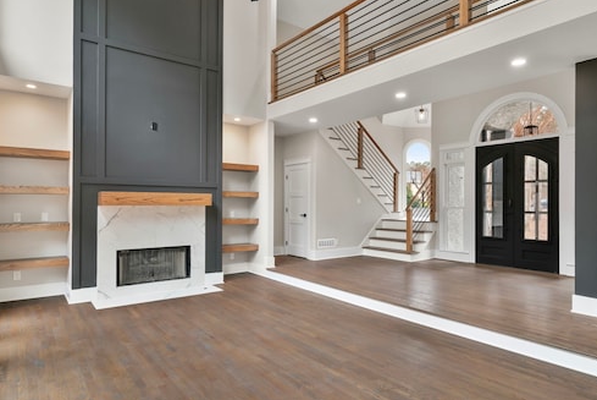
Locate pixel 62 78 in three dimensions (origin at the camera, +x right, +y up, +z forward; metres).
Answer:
(-3.05, 1.57, 5.06)

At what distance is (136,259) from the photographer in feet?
18.6

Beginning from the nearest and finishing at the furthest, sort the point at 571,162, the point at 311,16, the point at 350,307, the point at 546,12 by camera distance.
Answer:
the point at 546,12, the point at 350,307, the point at 571,162, the point at 311,16

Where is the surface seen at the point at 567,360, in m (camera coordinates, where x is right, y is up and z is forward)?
(2.22, -1.32, 2.95)

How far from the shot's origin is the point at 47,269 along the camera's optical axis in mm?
5512

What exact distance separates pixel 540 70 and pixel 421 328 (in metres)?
3.17

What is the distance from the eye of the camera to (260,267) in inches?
271

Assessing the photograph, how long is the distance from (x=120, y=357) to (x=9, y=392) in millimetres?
768

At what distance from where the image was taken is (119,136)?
5.43 meters

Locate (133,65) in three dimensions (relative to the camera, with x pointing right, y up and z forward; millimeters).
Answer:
(-2362, 1937, 5539)

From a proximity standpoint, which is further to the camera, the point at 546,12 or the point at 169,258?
the point at 169,258

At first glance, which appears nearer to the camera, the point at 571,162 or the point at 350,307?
the point at 350,307

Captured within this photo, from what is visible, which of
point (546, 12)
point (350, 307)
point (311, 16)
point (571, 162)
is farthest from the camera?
point (311, 16)

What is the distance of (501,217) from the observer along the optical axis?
21.9 feet

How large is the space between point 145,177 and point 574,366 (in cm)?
550

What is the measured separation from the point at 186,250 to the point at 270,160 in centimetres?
213

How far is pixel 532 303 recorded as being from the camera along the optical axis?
4.22 meters

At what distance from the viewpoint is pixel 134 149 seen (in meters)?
5.56

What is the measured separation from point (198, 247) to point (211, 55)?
10.3 ft

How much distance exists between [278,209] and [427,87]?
15.3 feet

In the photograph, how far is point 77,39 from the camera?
512 centimetres

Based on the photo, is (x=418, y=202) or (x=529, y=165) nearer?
(x=529, y=165)

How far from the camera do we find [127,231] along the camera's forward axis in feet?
18.0
